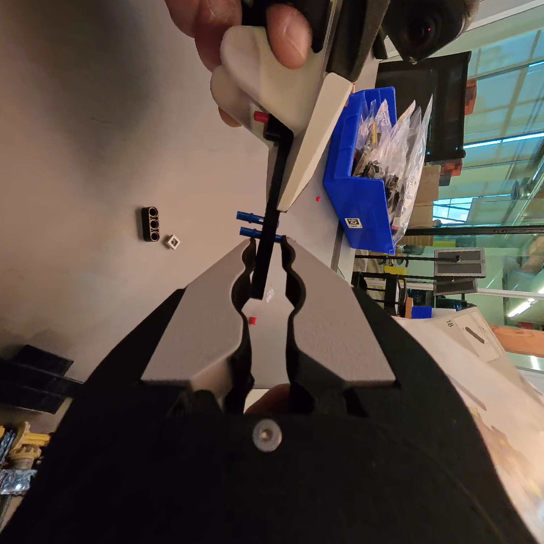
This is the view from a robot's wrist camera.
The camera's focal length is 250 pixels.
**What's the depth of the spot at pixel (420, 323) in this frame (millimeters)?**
From where the picture was taken, the spot at pixel (420, 323) is about 297 mm away.

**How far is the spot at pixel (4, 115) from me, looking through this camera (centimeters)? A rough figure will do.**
The range from the camera to the spot at pixel (4, 115) is 11 cm.

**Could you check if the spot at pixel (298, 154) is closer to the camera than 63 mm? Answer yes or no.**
no

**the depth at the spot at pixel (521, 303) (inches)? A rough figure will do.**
The camera is separated from the spot at pixel (521, 303) by 170 in.

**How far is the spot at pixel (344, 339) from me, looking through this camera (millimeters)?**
From the viewpoint of this photo, the spot at pixel (344, 339) is 76 mm away.

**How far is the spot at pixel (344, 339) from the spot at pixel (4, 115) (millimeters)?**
The spot at pixel (344, 339) and the spot at pixel (4, 115) sit about 169 mm from each other.

